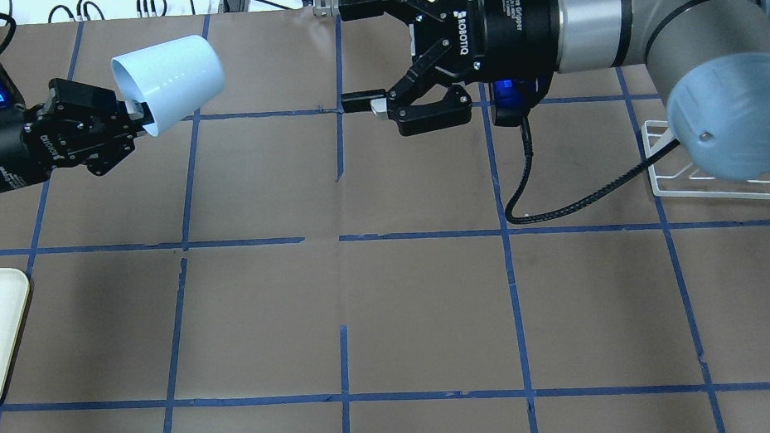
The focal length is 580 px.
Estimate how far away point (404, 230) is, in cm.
88.4
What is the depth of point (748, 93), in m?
0.331
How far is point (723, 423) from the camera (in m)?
0.748
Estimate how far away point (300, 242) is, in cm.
88.4
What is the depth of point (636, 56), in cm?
43.8
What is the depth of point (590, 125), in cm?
94.3
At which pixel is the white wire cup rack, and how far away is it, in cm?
(671, 176), 89.2 cm
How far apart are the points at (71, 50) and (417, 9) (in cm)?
83.2
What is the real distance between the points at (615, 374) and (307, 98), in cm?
63.6
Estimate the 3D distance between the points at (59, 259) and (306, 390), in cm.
43.9
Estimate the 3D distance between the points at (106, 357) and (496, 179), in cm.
63.9
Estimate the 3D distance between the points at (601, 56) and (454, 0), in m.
0.124
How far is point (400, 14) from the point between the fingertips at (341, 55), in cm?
6.4
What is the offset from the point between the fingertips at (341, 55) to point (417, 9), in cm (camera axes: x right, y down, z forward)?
6.2, -3.0, -2.1
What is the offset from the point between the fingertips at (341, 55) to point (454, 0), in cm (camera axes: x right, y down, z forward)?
9.2, -3.8, -2.1
